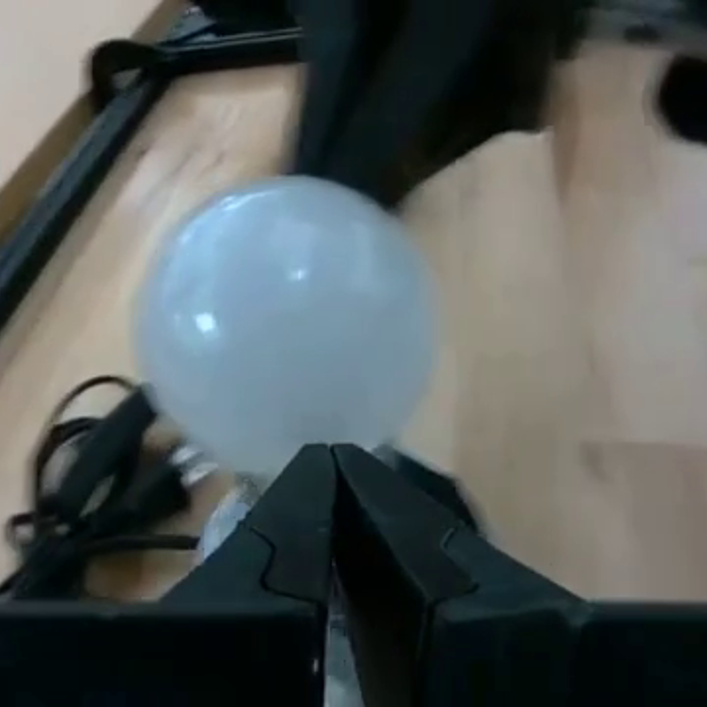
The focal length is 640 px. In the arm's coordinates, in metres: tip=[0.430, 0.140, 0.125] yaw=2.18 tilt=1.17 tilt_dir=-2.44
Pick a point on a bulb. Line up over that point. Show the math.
Bulb: pixel (287, 323)
Spot straight below the gripper: (385, 706)
Error right in the picture ≈ -0.005 m
Error up in the picture ≈ 0.026 m
Picture right, in the arm's axes = (cos(yaw), sin(yaw)) = (cos(2.18), sin(2.18)) = (-0.572, 0.820)
Picture up, in the arm's axes = (-sin(yaw), cos(yaw)) = (-0.820, -0.572)
Move = error right * picture right + error up * picture up = -0.005 * (-0.572, 0.820) + 0.026 * (-0.820, -0.572) = (-0.018, -0.019) m
New position = tip + move = (0.430, 0.140) + (-0.018, -0.019) = (0.412, 0.121) m
Length of the move = sqrt((-0.018)^2 + (-0.019)^2) = 0.026 m
Lined up to begin with (within 0.02 m)? 0.026 >= 0.02, so no
